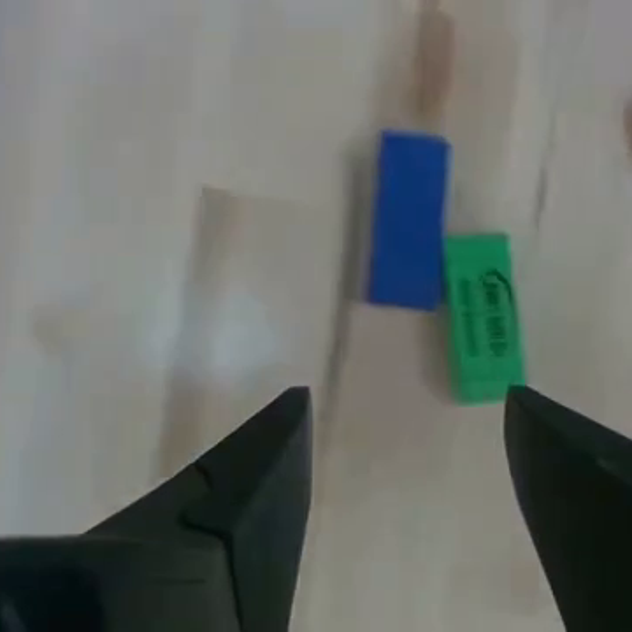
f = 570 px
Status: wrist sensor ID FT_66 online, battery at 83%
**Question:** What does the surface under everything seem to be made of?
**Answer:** Pale wood, or something wood-look

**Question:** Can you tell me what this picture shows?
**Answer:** Two dark gripper fingers reach over a pale wood-grained surface where a blue rectangular block and a green one with dark printing lie side by side.

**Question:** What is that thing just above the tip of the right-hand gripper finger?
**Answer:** It's a green rectangular block with dark printing on it, which looks like an eraser.

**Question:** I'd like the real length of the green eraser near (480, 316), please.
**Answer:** 4.9 cm

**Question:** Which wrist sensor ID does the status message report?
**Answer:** The wrist sensor ID is FT_66.

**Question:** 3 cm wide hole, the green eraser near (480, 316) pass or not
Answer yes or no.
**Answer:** Yes

